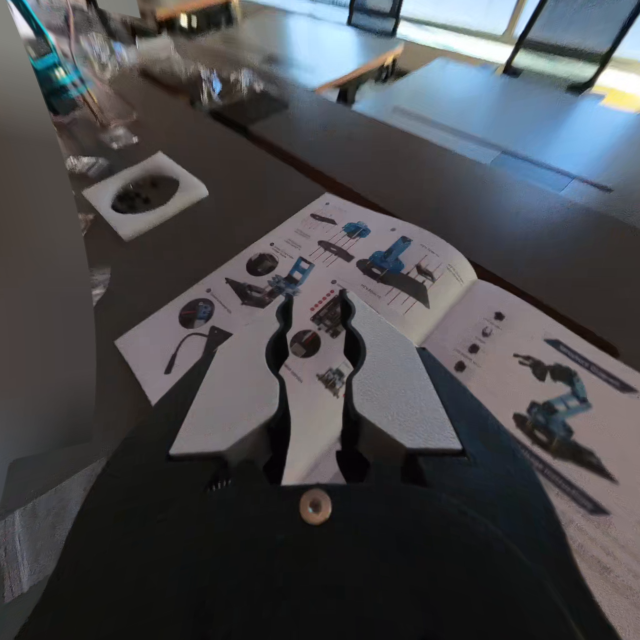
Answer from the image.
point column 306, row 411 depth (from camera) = 8 inches
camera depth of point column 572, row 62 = 55 inches
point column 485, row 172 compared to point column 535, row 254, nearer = Point column 535, row 254
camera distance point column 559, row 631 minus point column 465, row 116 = -45 inches
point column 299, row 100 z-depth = 19 inches
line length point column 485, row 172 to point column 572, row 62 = 74 inches
